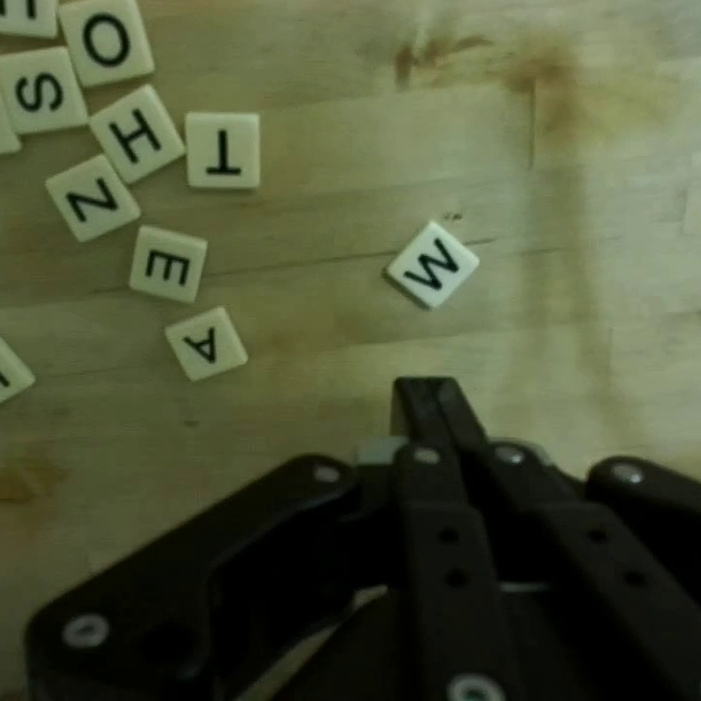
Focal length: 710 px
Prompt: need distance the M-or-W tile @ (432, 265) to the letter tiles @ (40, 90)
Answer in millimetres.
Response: 111 mm

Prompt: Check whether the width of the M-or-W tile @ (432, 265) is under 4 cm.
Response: yes

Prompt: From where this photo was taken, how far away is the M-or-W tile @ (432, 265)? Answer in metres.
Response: 0.198 m

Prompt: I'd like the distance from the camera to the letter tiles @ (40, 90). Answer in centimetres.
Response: 17.6 cm

